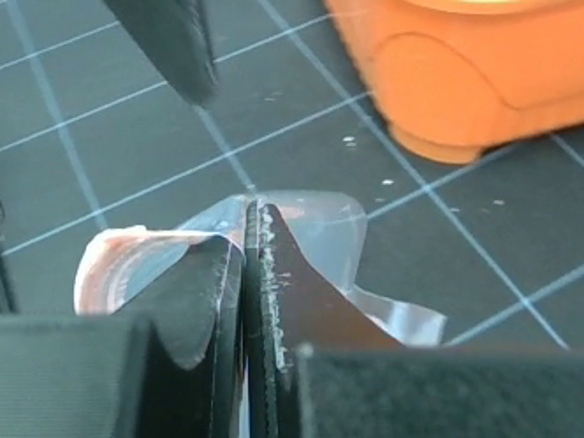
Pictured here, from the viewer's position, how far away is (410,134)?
0.501 m

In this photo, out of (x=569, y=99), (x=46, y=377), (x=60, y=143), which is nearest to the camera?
(x=46, y=377)

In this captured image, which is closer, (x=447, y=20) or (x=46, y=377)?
(x=46, y=377)

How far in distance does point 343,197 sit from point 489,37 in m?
0.160

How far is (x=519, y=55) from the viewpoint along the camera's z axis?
1.331ft

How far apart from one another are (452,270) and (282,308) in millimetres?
387

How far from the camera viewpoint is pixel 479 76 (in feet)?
1.378

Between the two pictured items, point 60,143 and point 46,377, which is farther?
point 60,143

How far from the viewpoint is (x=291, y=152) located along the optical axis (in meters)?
0.529

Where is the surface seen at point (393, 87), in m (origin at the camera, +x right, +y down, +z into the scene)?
(0.069, -0.091, 0.469)

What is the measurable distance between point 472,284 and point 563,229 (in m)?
0.077

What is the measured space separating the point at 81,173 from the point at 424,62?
10.85 inches

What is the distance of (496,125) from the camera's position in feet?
1.525

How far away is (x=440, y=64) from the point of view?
1.373 ft

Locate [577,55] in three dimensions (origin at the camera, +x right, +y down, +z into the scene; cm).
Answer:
(17.4, -10.0, 42.0)

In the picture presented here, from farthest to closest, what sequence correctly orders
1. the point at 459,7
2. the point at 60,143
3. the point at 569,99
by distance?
the point at 60,143
the point at 569,99
the point at 459,7

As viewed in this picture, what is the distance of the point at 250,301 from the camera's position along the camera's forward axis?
0.354 ft

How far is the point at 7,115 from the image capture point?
1.884 ft

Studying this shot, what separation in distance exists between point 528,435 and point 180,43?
0.604 ft

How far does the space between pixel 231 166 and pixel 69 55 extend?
21.3 cm

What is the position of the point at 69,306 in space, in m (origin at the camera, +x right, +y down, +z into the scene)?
(-0.149, 0.058, 0.462)

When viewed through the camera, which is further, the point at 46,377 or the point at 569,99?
the point at 569,99

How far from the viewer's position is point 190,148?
1.762 feet
